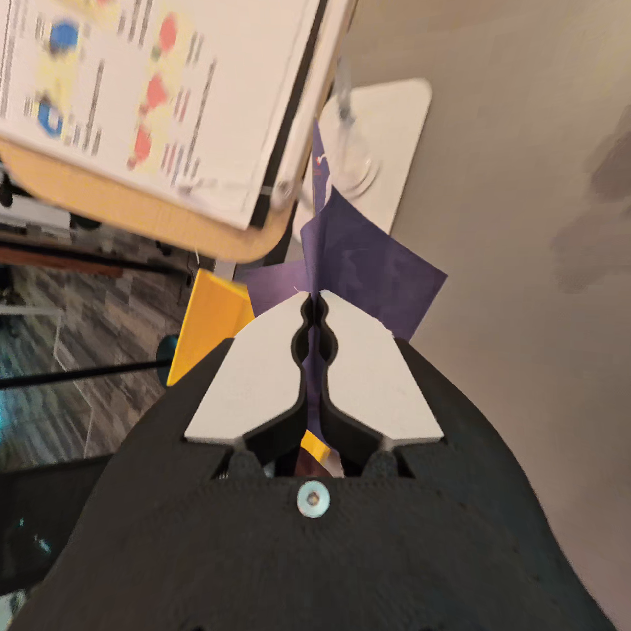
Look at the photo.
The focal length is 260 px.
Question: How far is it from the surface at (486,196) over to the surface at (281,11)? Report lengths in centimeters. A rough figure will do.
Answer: 26

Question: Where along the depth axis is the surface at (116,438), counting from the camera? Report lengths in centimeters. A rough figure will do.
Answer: 231

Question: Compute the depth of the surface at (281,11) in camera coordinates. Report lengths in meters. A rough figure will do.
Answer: 0.21

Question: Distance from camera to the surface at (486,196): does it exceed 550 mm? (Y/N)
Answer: N

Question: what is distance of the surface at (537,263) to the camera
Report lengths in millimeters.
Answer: 277

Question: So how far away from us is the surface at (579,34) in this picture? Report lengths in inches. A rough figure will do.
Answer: 10

